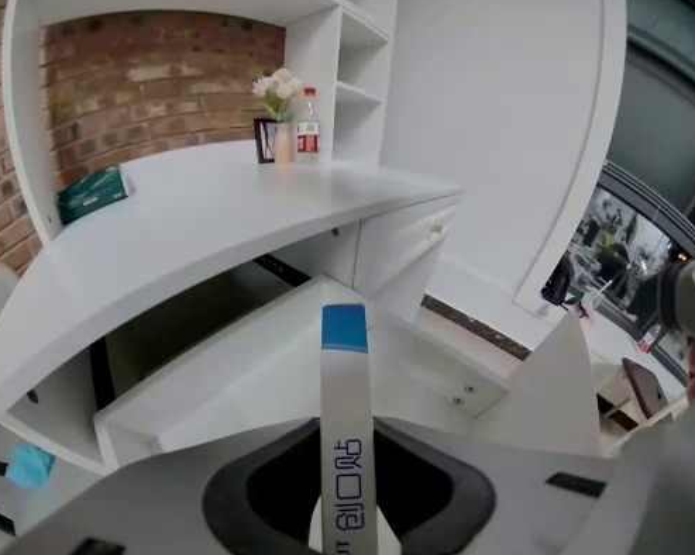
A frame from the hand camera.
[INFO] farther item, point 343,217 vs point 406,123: Point 406,123.
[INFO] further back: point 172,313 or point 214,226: Point 172,313.
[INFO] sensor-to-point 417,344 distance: 25.8 cm.
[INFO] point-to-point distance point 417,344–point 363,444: 20.3 cm.
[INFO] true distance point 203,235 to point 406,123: 120.4 cm.
